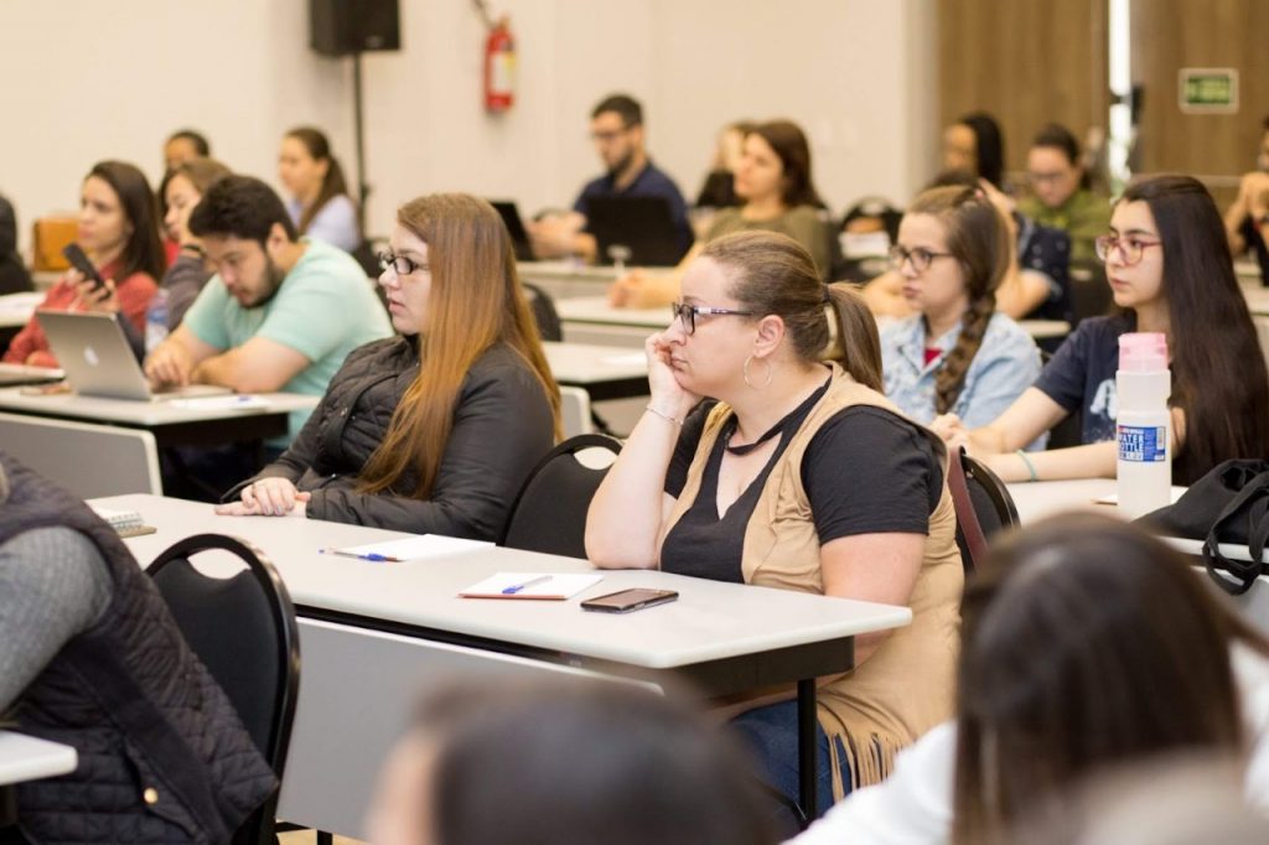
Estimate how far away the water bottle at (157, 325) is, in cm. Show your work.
Opposite edges: (159, 288), (155, 347)
Actual size ≈ 17.4 cm
Size in pixels = √((159 - 155)² + (347 - 288)²) = 59 px
Focal length ≈ 1980 px
Depth = focal length × actual size / size in pixels = 1980 × 17.4 / 59 = 583.9 cm
